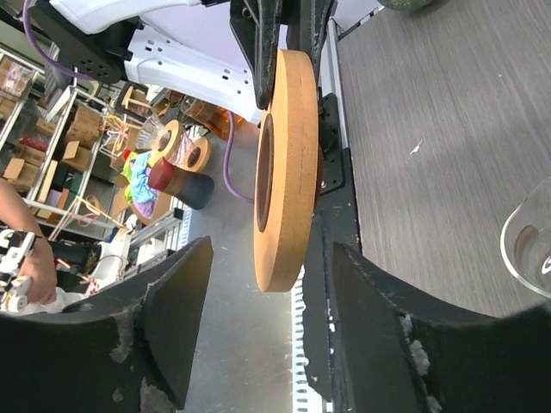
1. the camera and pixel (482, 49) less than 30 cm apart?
no
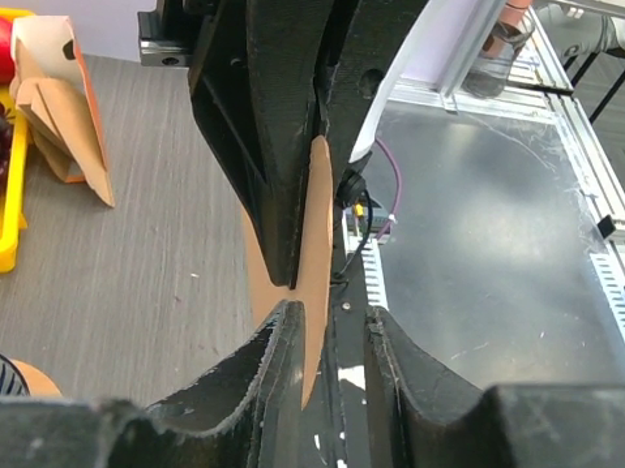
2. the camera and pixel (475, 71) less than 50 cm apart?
no
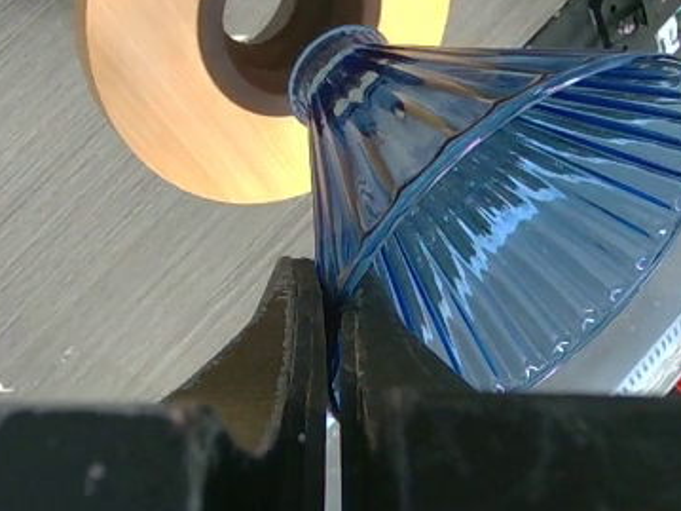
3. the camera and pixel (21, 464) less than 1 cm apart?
no
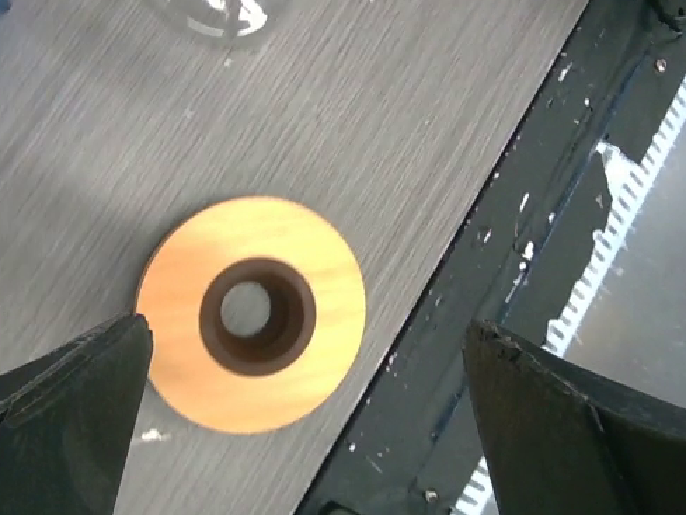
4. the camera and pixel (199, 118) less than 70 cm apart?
yes
